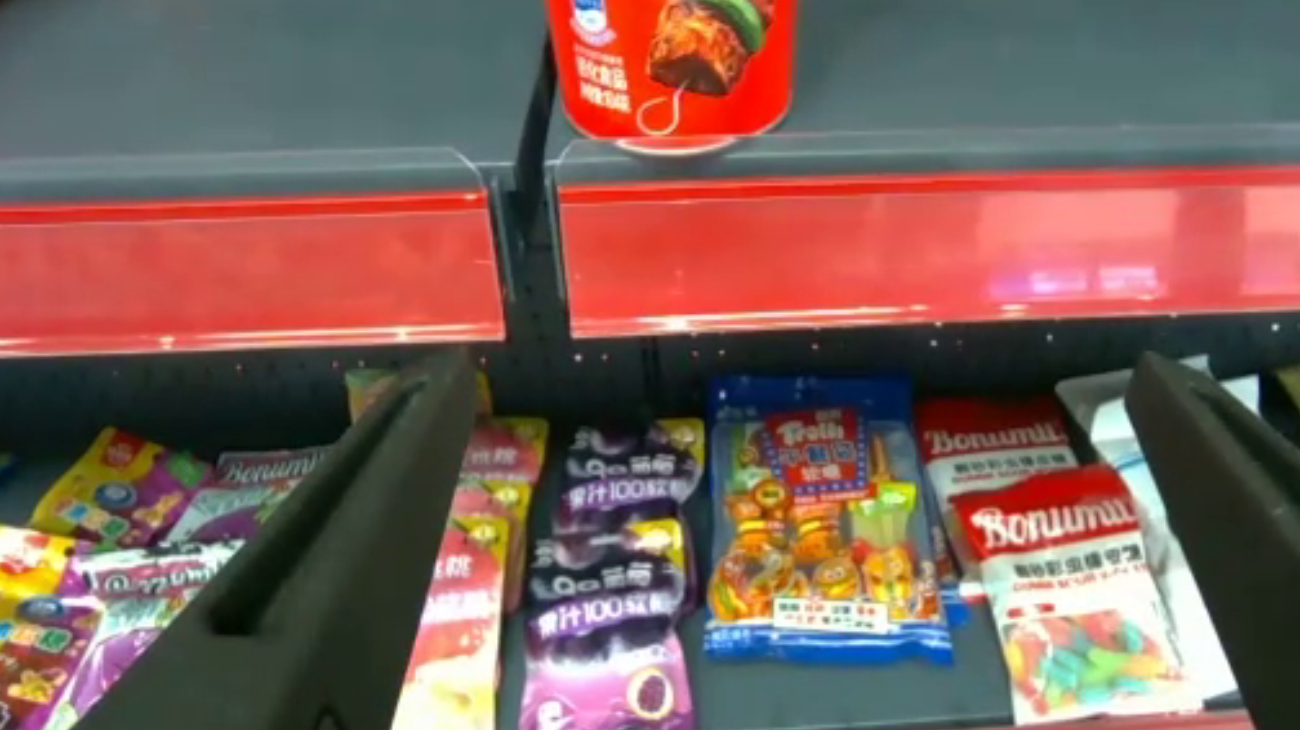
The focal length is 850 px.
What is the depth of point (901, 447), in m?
0.638
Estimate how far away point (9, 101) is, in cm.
24.6
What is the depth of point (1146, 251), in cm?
22.6
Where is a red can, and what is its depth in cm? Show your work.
Location: (674, 6)
Opposite edges: (553, 43), (793, 43)
Apparent size = 793 - 553 = 240 px
Actual size ~ 6.0 cm
Distance from the camera = focal length * actual size / apparent size = 850 * 6.0 / 240 = 21.2 cm
